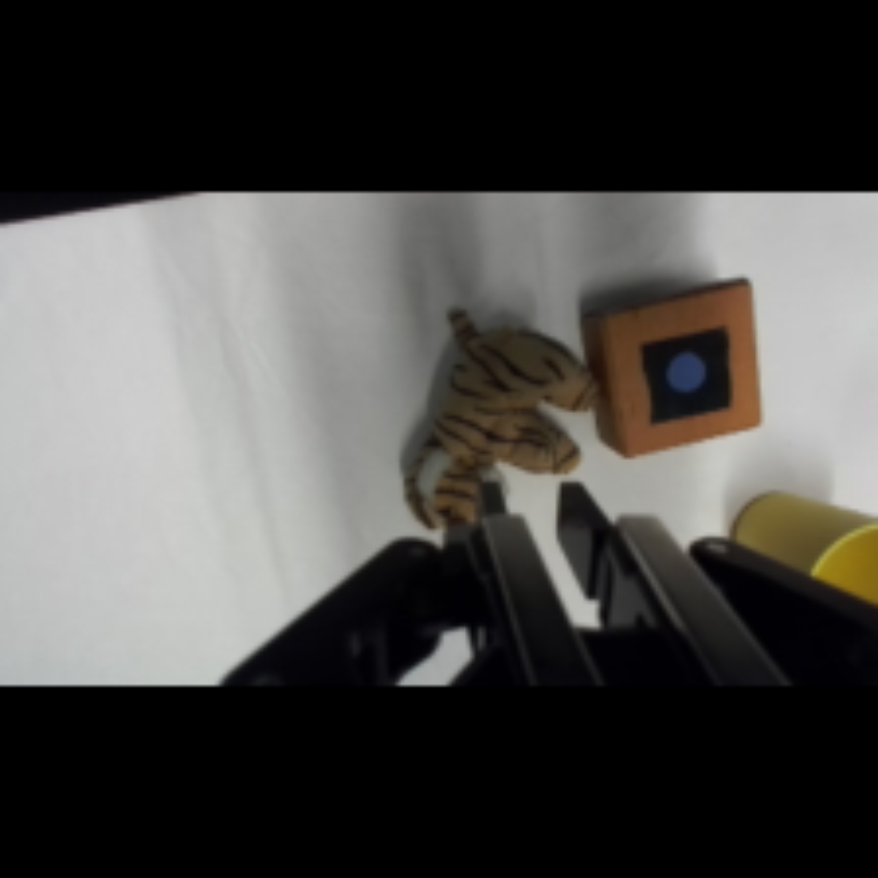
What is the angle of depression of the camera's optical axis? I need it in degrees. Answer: 78
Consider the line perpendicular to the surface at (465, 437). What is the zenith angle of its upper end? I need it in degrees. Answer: 38
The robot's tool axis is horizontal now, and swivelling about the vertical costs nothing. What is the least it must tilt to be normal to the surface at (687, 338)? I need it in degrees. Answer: 90
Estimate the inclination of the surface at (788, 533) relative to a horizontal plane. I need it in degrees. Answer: 81
